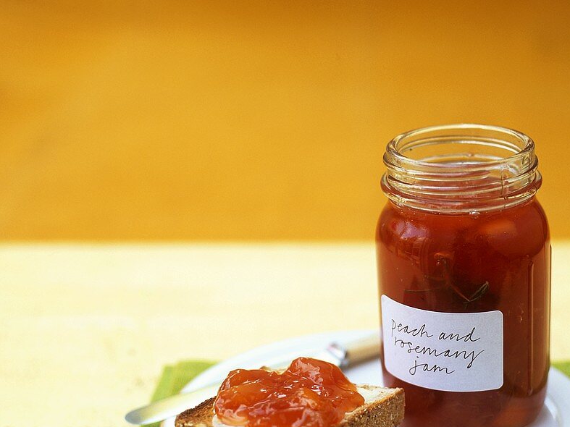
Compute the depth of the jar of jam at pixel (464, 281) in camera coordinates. 63.0 cm
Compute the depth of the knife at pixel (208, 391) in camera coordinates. 69.0 cm
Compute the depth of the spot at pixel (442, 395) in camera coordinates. 65.1 cm
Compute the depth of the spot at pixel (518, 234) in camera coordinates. 63.6 cm
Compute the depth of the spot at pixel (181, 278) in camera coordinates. 92.4 cm
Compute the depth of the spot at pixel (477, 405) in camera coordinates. 65.1 cm
